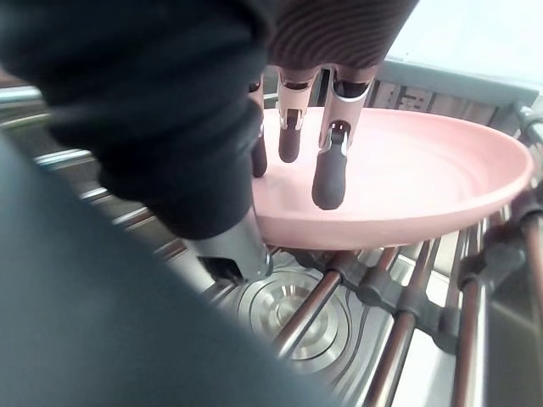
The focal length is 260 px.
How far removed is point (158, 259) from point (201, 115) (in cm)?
3.6

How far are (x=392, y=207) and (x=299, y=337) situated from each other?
0.384ft

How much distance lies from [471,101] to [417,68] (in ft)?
0.266

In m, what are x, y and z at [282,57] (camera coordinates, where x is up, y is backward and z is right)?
(0.035, -0.058, 0.004)

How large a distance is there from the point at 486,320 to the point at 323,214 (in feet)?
0.172

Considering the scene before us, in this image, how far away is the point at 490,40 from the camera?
1.018 ft

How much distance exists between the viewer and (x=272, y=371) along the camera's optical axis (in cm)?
4.9

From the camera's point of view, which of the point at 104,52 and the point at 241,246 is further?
the point at 241,246

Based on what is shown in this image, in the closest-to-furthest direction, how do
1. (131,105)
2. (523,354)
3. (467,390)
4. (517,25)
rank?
(131,105), (467,390), (523,354), (517,25)

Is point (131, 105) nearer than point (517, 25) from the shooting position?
Yes

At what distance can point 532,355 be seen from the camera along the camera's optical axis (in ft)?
0.387

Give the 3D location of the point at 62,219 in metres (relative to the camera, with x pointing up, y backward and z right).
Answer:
(-0.001, -0.058, -0.046)

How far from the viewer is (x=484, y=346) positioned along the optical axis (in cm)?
6.3

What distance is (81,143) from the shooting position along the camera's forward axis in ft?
0.139

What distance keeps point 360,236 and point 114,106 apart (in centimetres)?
7.0

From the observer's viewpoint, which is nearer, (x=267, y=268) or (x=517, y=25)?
(x=267, y=268)

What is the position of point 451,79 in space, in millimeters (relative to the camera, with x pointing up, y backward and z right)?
(175, -331, 243)

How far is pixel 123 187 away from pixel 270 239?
0.145 ft

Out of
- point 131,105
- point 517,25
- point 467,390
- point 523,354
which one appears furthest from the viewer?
point 517,25

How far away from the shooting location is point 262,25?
0.040 metres

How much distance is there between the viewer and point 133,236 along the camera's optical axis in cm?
6.2

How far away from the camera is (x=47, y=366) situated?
1.75 inches

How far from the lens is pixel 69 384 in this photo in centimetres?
4.3
